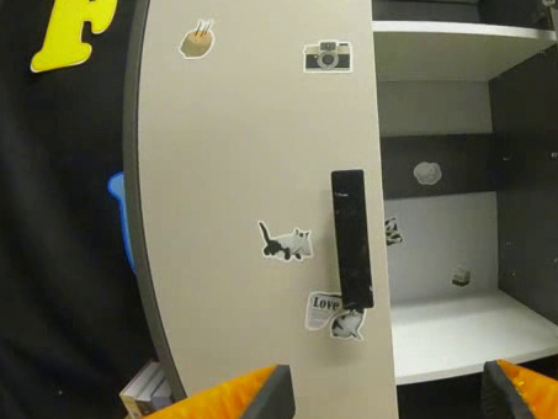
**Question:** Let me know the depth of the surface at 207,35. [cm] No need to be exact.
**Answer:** Maybe 39 cm.

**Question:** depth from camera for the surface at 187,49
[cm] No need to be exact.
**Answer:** Maybe 40 cm.

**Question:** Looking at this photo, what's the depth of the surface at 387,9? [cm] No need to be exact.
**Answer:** It's 64 cm away.

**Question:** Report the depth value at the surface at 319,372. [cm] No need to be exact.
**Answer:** Approximately 43 cm.

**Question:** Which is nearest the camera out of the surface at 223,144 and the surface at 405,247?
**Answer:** The surface at 223,144 is closer to the camera.

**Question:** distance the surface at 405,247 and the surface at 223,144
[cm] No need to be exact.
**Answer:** About 45 cm, straight-line.

